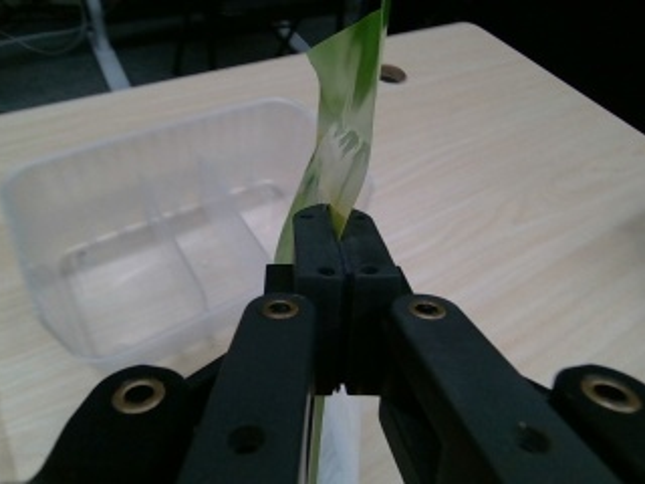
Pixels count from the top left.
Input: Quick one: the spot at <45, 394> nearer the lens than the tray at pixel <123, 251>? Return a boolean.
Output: true
